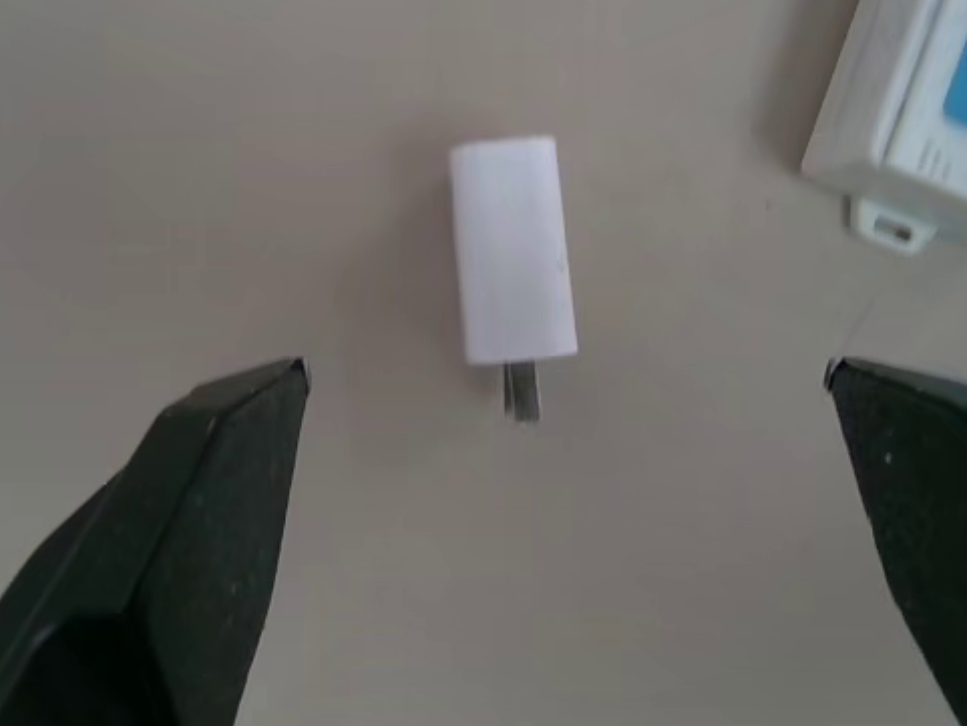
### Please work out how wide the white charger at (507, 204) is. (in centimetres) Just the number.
2.3

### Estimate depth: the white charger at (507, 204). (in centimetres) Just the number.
16.2

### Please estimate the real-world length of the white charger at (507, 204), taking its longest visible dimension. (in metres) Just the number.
0.063

